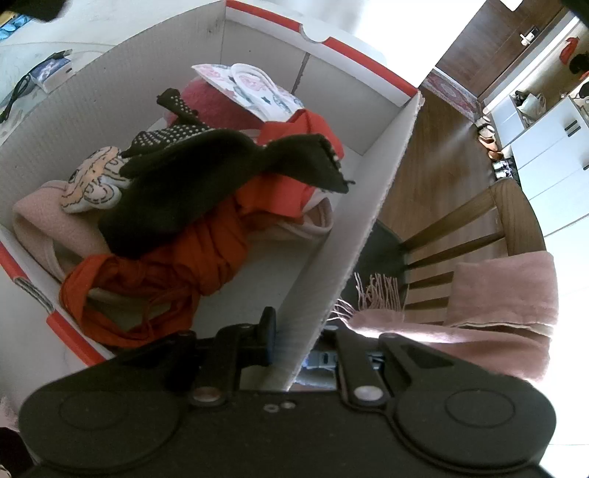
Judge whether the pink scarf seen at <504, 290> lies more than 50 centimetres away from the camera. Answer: no
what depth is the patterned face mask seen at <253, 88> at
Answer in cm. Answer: around 15.4 centimetres
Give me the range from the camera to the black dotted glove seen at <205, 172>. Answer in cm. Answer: around 9.9 centimetres
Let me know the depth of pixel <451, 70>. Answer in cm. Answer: around 196.1 centimetres
